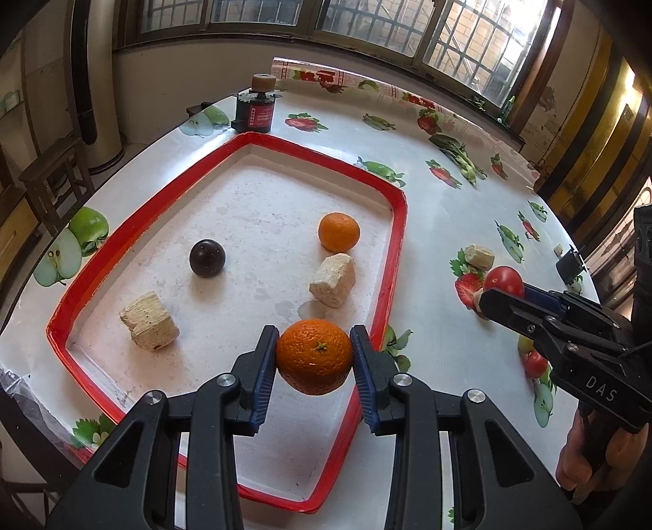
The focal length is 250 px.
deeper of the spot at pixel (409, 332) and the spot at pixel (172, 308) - the spot at pixel (409, 332)
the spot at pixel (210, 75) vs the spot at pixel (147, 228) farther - the spot at pixel (210, 75)
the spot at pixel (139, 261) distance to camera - 6.7 inches
